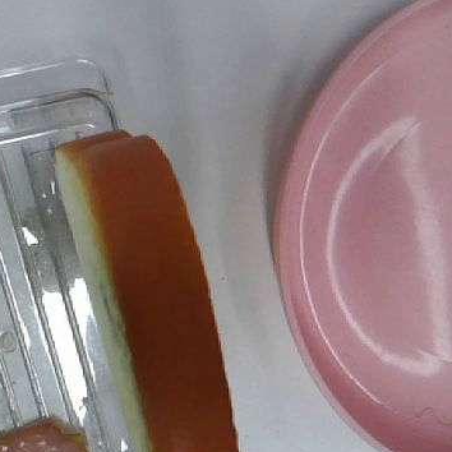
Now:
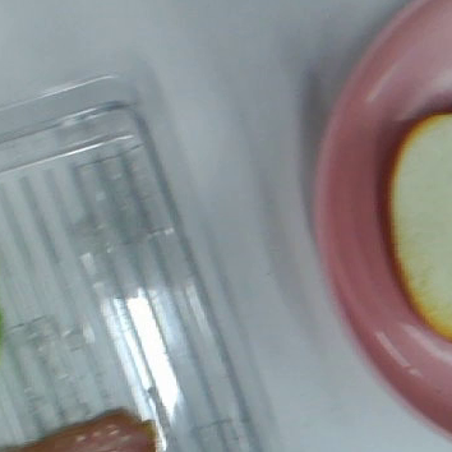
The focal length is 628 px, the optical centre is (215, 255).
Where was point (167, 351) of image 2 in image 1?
[108, 358]
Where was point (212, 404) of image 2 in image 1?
hidden
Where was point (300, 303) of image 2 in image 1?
[254, 311]
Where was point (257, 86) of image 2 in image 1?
[224, 84]
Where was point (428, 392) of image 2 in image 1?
[374, 407]
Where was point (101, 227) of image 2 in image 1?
[48, 221]
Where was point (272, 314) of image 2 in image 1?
[224, 322]
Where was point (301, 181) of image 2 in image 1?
[263, 187]
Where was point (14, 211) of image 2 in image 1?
out of view
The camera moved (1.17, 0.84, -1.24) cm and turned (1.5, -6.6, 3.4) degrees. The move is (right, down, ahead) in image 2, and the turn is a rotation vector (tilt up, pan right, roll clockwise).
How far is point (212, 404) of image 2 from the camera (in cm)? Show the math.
Same point in image 1: hidden, so can't triangulate
Depth ≈ 28.6 cm
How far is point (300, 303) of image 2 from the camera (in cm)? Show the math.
Same point in image 1: (254, 311)
Lens distortion: small
With the camera's turn undone = (254, 311) rotated by (-1.5, 6.6, -3.4) degrees = (331, 324)
Parallax in x = 331 − 300 = 31 px
Pixels from centre = 331 − 215 = 116 px
Depth = (focal length × move right − pixels from centre × move ahead) ÷ parallax = (628 × 1.17 − 116 × (-1.24)) ÷ 31 = (734.76 − (-143.84)) ÷ 31 = 878.6 ÷ 31 = 28.3 cm
